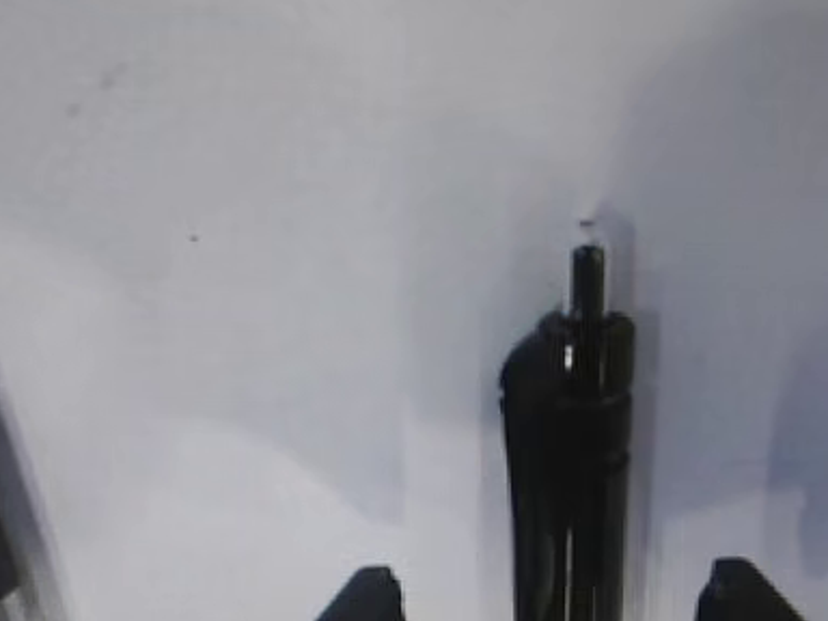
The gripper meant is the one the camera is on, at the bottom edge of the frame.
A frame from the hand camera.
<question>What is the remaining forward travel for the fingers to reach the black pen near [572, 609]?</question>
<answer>8 mm.</answer>
